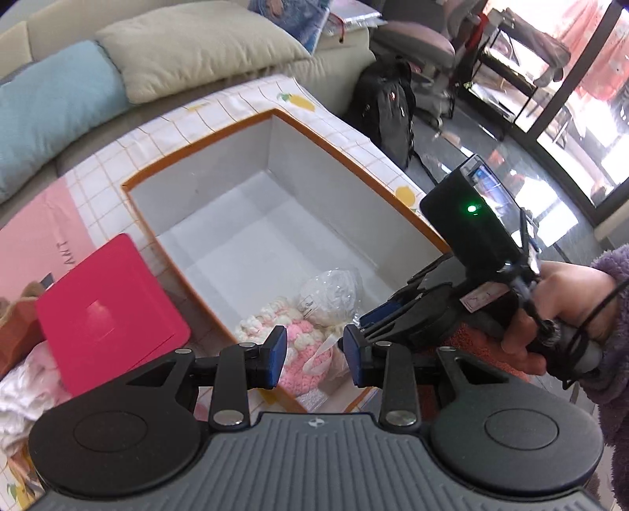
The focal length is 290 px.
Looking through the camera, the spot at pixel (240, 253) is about 357 millimetres away.
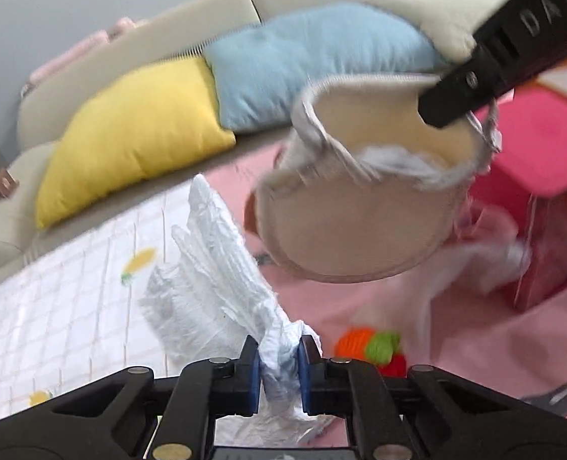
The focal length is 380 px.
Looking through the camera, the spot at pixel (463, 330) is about 256 millimetres away.
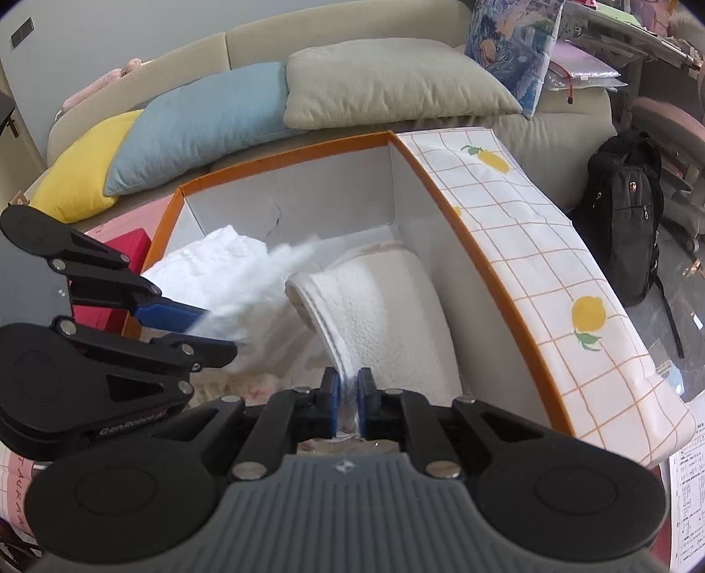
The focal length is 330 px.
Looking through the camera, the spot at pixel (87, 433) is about 69 millimetres away.
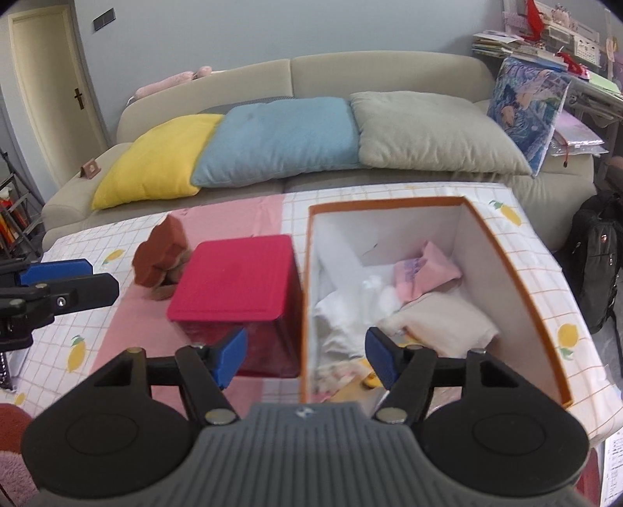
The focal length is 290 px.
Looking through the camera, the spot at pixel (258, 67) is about 1114 millimetres away.
